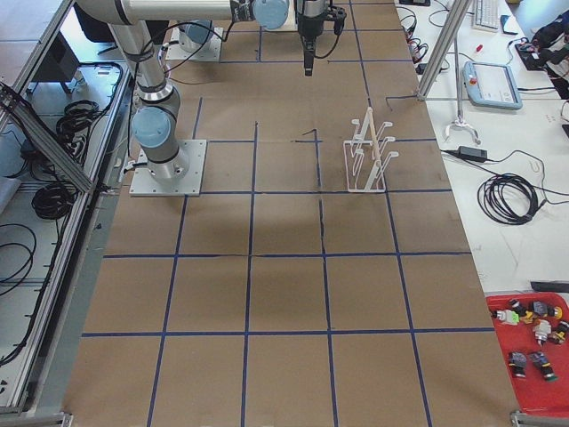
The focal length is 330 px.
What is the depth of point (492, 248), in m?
1.150
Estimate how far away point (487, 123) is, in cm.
144.1
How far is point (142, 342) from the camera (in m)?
0.934
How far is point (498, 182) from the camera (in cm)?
127.5
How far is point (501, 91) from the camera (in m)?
1.503
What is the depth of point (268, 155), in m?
1.266
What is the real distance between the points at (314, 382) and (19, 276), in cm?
168.2
